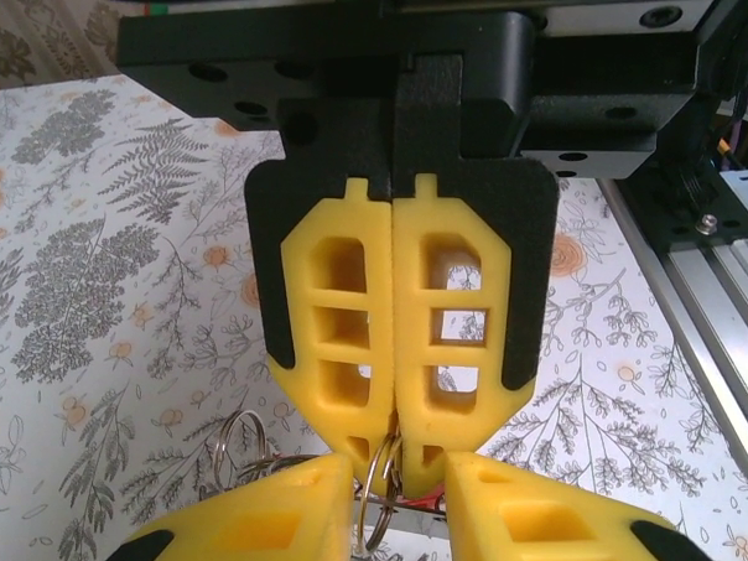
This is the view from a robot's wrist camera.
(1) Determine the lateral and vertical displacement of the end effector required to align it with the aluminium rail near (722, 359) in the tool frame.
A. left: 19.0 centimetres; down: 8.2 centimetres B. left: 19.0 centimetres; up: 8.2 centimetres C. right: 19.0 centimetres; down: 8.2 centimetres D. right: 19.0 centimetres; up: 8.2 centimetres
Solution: C
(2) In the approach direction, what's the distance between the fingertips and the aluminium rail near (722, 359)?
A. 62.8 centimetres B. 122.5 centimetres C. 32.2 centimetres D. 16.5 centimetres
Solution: D
